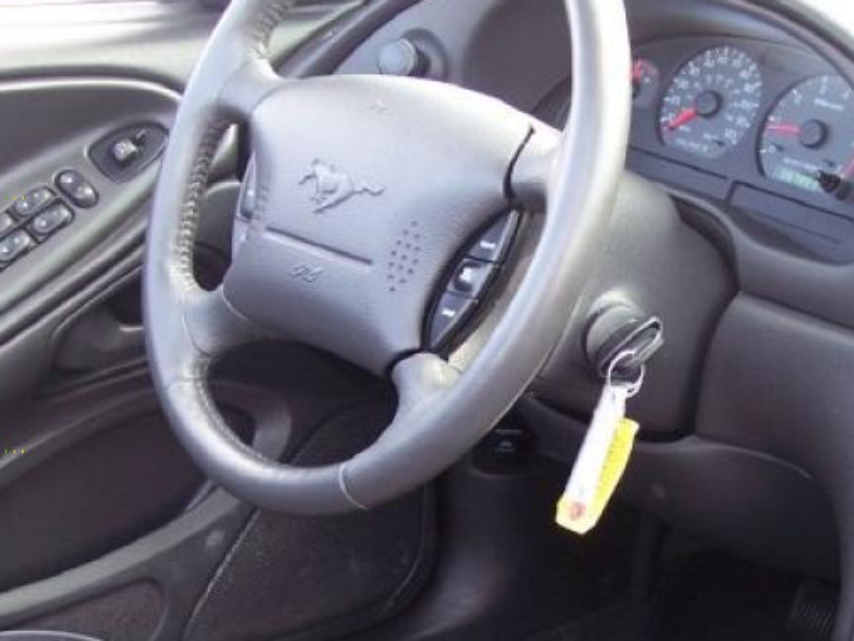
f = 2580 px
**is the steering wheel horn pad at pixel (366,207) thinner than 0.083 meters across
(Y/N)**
N

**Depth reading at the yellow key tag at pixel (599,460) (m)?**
1.4

